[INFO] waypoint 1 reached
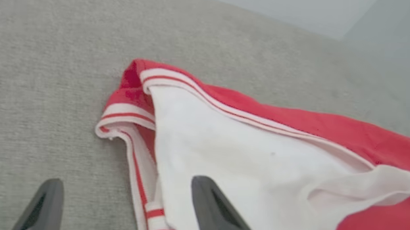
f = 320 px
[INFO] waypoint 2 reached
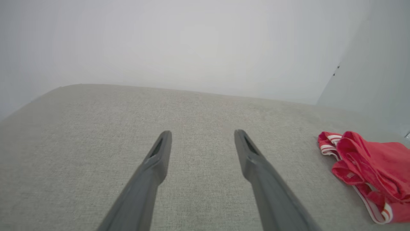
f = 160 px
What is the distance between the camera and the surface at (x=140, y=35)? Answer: 21.5 in
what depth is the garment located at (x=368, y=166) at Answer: 8.8 in
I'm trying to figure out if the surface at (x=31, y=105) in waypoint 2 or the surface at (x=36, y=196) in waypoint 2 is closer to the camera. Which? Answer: The surface at (x=36, y=196) in waypoint 2
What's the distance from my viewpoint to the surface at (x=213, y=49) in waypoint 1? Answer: 12.0 in
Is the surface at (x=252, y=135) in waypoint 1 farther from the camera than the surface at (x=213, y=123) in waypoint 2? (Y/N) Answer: N
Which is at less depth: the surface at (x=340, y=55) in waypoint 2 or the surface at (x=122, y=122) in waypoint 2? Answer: The surface at (x=122, y=122) in waypoint 2
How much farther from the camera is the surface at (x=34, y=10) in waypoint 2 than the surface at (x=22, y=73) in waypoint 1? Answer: 11.5 in
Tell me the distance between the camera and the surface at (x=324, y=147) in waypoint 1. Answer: 8.8 in
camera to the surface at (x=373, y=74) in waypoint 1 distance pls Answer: 18.6 in
